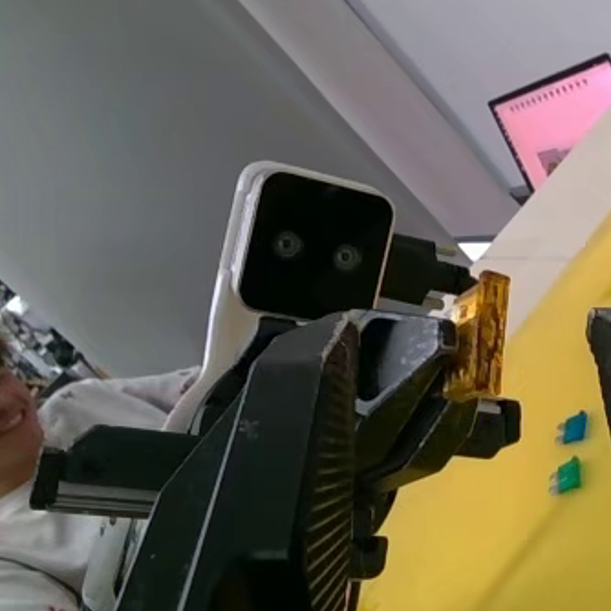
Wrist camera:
> I'm curious how long the orange fuse at 480,333 is. (Unit: centimetres)
1.9 cm
